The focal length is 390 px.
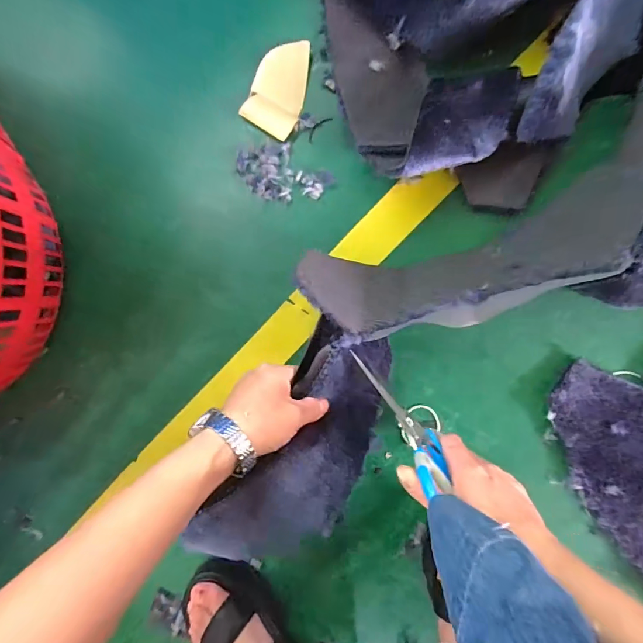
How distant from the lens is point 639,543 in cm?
39.6

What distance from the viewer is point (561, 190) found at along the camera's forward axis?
0.369m

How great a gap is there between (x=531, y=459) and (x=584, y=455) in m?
0.049

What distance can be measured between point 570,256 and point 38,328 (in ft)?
1.823

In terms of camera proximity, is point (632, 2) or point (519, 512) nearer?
point (519, 512)

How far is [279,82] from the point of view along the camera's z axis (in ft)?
1.386

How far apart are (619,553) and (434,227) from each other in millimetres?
387

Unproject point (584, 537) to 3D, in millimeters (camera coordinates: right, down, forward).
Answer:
(281, 231, 420)

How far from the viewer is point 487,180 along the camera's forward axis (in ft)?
1.323

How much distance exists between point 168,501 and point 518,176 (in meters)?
0.417

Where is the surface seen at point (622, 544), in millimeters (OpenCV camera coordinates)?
(308, 228, 401)

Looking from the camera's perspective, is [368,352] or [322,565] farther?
[322,565]

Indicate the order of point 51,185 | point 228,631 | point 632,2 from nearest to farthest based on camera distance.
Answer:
point 632,2
point 228,631
point 51,185

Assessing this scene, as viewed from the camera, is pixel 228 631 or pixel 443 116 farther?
pixel 228 631

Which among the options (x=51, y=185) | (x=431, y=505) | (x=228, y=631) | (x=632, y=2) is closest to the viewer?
(x=431, y=505)

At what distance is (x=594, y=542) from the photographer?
415 mm

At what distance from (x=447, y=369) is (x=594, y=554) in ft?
0.816

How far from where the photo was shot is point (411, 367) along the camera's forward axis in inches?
16.71

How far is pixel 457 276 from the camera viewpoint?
0.384 m

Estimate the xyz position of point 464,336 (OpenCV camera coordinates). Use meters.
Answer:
(0.147, 0.015, 0.404)

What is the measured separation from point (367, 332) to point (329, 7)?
0.346m

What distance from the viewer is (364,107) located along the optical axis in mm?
395

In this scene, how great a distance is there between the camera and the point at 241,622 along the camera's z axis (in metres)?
0.407
